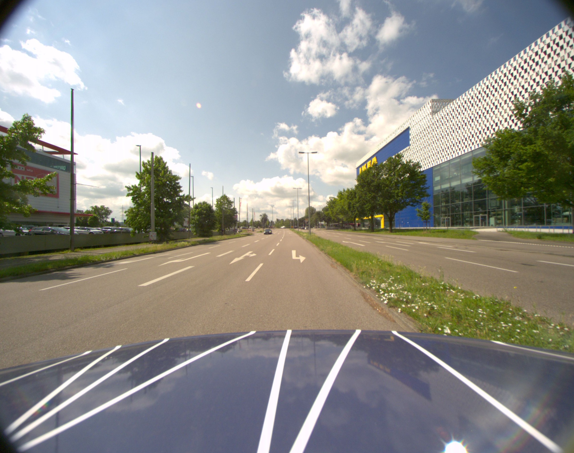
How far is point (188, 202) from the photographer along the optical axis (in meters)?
26.4

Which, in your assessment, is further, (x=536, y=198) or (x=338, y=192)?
(x=338, y=192)

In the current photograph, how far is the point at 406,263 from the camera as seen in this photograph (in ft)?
28.1

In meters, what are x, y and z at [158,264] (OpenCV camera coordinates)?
(-6.54, 1.94, 10.47)

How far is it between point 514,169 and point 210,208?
131 feet

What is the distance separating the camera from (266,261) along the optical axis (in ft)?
34.2

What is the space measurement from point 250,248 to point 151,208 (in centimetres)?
1278

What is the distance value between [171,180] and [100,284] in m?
19.7

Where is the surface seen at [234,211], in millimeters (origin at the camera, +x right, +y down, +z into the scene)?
(-12883, -3636, 50193)

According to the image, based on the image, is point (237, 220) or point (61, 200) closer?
point (237, 220)

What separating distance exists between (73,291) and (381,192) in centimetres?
4560

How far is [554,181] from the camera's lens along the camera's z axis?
52.1 feet

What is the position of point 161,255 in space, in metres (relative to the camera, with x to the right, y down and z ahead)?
(-8.70, 2.02, 14.25)

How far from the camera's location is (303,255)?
38.7 ft

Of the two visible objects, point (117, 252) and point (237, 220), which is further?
point (237, 220)

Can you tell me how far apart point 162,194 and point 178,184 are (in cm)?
252

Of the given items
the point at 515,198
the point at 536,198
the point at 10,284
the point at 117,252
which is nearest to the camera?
the point at 10,284

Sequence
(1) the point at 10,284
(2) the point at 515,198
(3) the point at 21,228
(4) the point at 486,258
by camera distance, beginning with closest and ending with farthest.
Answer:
1. (1) the point at 10,284
2. (4) the point at 486,258
3. (3) the point at 21,228
4. (2) the point at 515,198

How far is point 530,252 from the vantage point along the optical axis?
12191 mm

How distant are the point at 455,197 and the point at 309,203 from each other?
187 feet

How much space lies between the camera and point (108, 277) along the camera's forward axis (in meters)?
7.74

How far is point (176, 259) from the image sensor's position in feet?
39.1

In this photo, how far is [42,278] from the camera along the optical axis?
8.00 metres
